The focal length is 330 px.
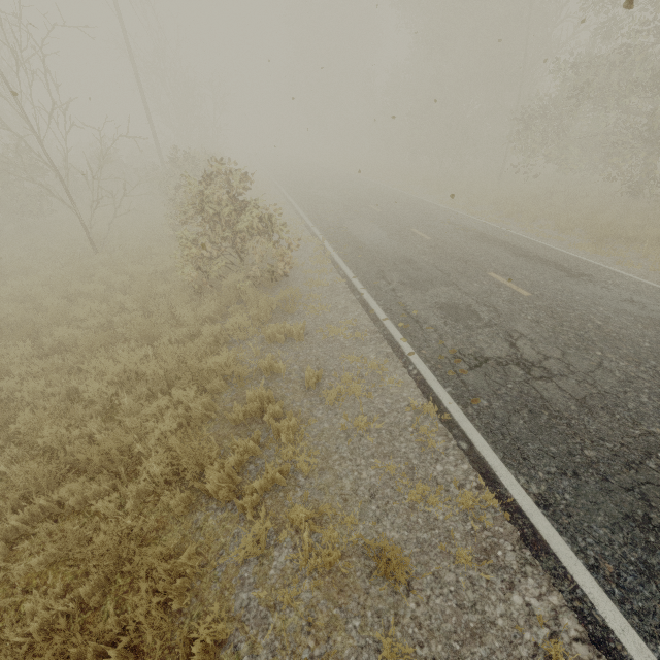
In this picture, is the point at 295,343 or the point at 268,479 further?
the point at 295,343

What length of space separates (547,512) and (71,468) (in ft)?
21.0

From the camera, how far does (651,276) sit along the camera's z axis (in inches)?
367

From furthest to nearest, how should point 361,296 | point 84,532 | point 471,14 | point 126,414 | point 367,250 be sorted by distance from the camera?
point 471,14, point 367,250, point 361,296, point 126,414, point 84,532

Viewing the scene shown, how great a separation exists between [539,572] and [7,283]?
598 inches

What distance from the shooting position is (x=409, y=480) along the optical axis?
4312 mm

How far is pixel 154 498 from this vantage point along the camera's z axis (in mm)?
4395

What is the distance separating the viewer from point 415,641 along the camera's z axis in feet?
9.74

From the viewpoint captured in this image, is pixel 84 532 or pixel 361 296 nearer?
pixel 84 532

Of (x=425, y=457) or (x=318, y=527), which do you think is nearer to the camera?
(x=318, y=527)

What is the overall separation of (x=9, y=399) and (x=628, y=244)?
17597 millimetres

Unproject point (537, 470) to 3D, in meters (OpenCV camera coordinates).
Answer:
(2.61, 1.77, 4.15)

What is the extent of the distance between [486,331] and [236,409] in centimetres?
510

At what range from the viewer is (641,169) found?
44.4ft

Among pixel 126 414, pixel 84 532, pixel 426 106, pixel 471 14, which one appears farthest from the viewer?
pixel 426 106

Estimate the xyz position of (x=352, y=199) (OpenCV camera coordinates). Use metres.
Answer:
(1.28, -7.56, 19.12)

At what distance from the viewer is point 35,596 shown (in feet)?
11.3

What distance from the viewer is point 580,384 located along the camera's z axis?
5.33 meters

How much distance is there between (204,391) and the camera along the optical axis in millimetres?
6148

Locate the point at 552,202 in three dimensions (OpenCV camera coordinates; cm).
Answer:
(1114, -639, 1655)
